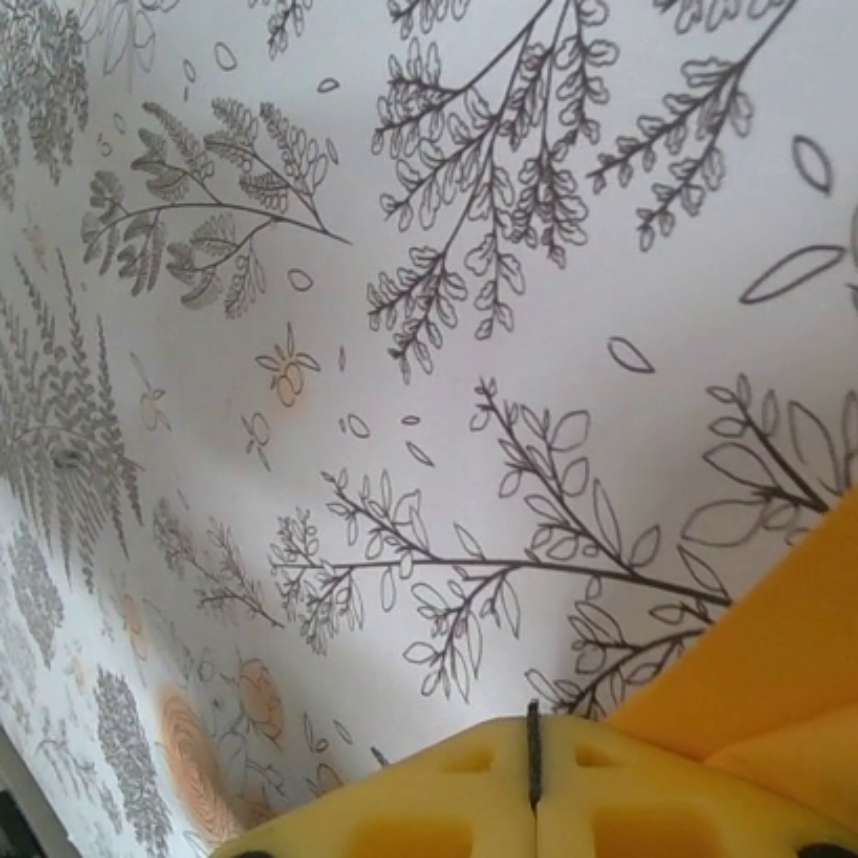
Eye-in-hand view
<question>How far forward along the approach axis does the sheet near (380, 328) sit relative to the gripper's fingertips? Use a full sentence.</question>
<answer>Along the gripper's pointing direction, the sheet near (380, 328) lies ahead of the fingertips by 3.4 centimetres.</answer>
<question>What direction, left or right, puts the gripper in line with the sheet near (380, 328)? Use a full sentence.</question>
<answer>With the gripper as reference, the sheet near (380, 328) sits to the left.</answer>
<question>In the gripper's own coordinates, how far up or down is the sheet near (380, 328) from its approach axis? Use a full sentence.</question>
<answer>In the tool frame, the up-or-down offset from the tool line to the sheet near (380, 328) is 4.0 centimetres up.</answer>
